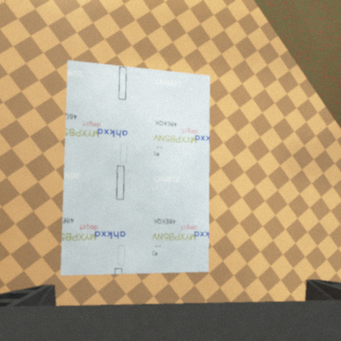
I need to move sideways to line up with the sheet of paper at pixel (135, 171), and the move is 3.2cm to the left.
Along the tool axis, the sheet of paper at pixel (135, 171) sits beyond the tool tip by 29.9cm.
